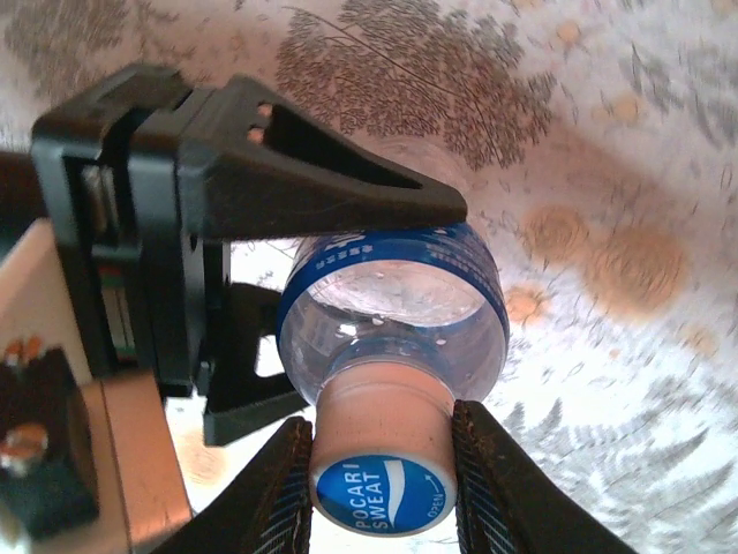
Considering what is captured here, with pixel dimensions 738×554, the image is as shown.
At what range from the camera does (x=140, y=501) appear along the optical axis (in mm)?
69

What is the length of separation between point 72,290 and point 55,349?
4.0 cm

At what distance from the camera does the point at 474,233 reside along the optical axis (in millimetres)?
137

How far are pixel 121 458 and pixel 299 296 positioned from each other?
5.3 centimetres

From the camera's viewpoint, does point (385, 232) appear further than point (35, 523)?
Yes

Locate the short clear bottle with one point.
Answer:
(391, 312)

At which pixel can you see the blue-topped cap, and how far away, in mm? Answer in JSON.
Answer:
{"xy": [384, 491], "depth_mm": 85}

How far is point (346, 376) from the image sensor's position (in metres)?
0.096

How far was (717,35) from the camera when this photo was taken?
0.204m

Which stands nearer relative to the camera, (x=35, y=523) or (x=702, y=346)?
(x=35, y=523)

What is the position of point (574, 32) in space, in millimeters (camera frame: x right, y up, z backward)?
(100, 122, -218)

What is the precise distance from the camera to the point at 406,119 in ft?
0.784

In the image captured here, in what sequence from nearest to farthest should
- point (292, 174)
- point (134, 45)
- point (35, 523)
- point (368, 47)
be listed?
1. point (35, 523)
2. point (292, 174)
3. point (368, 47)
4. point (134, 45)

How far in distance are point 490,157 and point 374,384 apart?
0.173m

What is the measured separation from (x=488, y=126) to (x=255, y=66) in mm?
138

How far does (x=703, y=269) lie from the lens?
0.209 m

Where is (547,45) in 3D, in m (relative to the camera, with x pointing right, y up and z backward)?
(0.088, 0.117, -0.221)

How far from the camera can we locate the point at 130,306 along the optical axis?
0.106 metres

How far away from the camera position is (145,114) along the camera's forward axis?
0.334 ft
